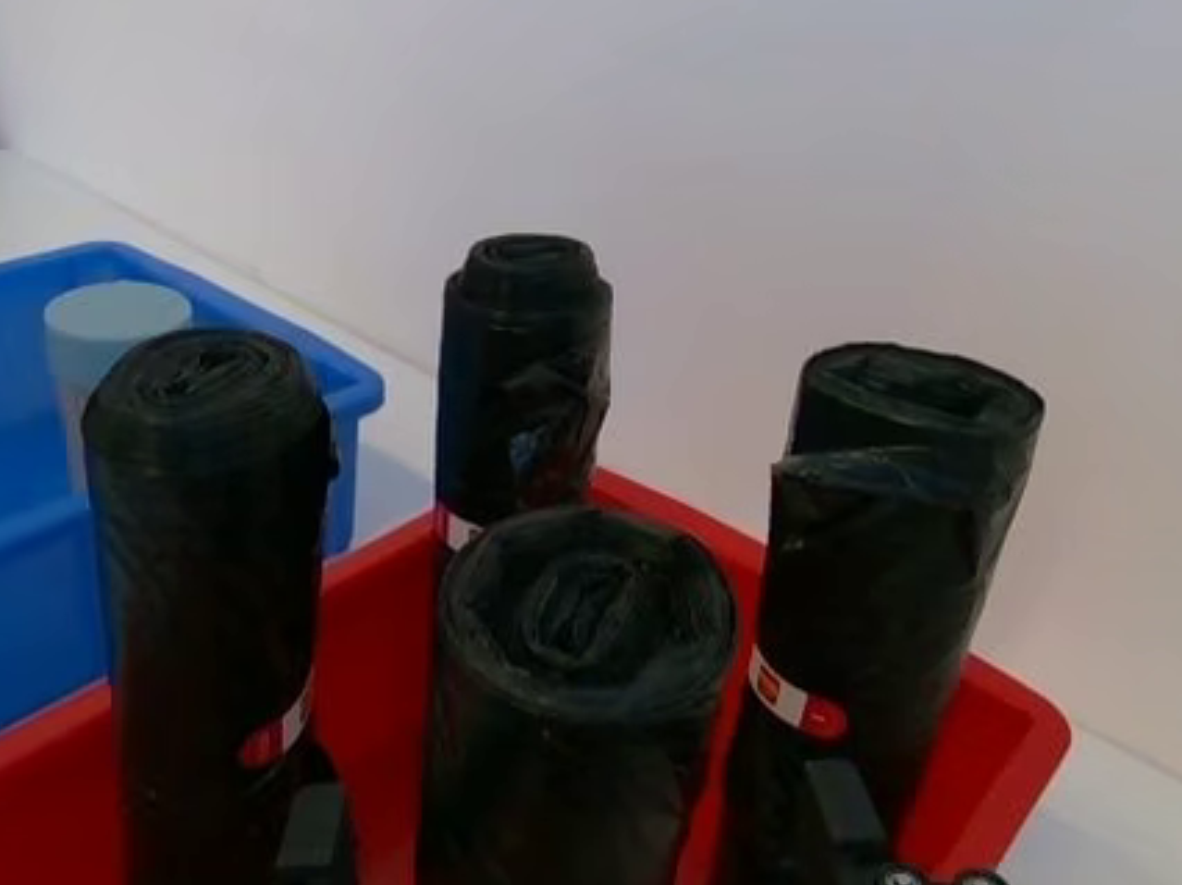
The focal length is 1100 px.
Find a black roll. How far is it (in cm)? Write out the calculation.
Position in the image: (584, 617)
Endpoints: (426, 776), (695, 798)
Size in the image = √((695 − 426)² + (798 − 776)²) = 270 px
Actual size ≈ 3.7 cm
Depth = focal length × actual size ÷ size in the image = 1100 × 3.7 ÷ 270 = 15.1 cm
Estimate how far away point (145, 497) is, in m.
0.175
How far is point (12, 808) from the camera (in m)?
0.233
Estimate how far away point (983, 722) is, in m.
0.283
